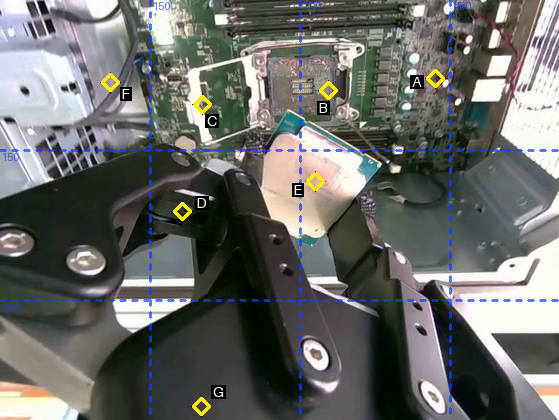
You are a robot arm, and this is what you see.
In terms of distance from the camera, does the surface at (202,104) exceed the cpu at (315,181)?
yep
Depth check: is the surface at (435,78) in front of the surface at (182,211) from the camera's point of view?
nope
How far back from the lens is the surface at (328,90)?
303mm
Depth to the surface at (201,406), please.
52mm
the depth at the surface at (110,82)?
319mm
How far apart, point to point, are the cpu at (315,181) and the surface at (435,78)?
218mm
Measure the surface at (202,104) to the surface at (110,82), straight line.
91mm
